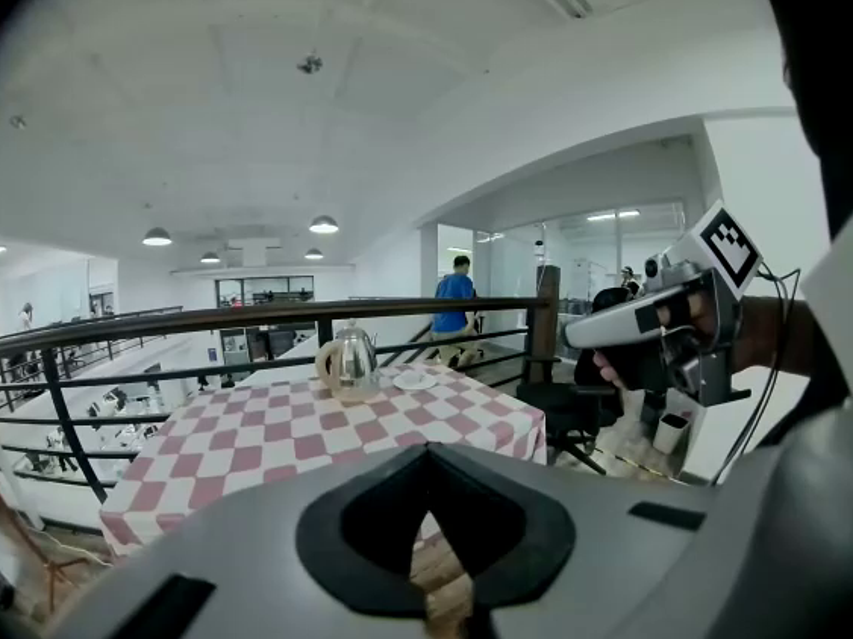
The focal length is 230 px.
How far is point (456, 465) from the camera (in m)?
0.082
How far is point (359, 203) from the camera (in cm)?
451.6
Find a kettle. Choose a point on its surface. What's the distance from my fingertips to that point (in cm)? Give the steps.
Where the fingertips would meet: at (435, 433), depth: about 11.0 cm
Kettle: at (350, 362), depth: about 65.9 cm
Forward = object depth - fingertip depth = 65.9 - 11.0 = 54.9 cm
Right of the fingertips: about -21.4 cm
Down from the fingertips: about 5.0 cm
Straight-line distance = sqrt(forward^2 + right^2 + down^2) = sqrt(54.9^2 + (-21.4)^2 + 5.0^2) = 59.1 cm
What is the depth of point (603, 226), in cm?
272.7
